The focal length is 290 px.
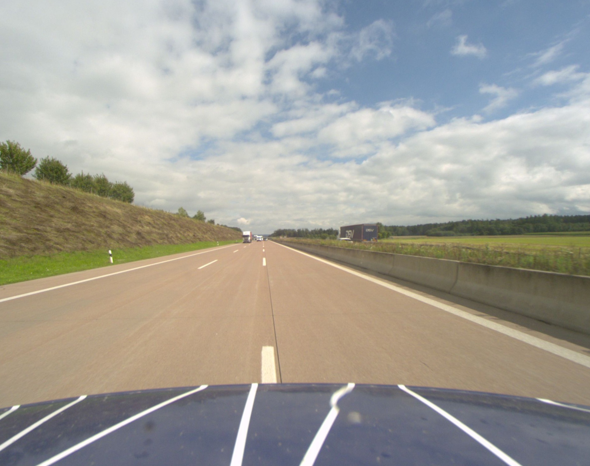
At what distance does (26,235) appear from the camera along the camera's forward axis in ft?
59.6

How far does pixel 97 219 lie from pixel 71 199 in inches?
189

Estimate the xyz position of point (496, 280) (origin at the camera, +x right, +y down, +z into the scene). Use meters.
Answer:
(4.03, 0.98, 6.47)

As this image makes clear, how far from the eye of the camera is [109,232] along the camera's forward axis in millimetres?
30112

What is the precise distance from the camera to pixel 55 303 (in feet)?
23.4

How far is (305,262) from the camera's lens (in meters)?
18.1

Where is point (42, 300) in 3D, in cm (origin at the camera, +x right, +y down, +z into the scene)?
(-756, 203, 749)

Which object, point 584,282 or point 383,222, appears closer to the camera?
point 584,282

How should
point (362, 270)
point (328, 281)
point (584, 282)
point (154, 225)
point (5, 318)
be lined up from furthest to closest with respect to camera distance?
1. point (154, 225)
2. point (362, 270)
3. point (328, 281)
4. point (5, 318)
5. point (584, 282)

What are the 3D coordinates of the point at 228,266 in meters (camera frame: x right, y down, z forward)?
(-4.09, 2.00, 16.70)

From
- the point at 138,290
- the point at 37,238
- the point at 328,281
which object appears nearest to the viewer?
the point at 138,290

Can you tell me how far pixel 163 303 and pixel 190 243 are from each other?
51.8 meters

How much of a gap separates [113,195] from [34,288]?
57989 mm

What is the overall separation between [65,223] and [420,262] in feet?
100.0

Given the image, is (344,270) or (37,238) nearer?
(344,270)

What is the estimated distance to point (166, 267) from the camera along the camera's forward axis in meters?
16.2

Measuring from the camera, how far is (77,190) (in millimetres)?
38388

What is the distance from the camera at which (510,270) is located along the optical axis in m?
6.32

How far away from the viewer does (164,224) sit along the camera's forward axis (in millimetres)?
56933

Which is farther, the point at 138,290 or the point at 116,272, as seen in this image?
the point at 116,272

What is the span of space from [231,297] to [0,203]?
2533 centimetres

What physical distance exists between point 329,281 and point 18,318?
903cm

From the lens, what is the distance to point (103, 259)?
22630 millimetres
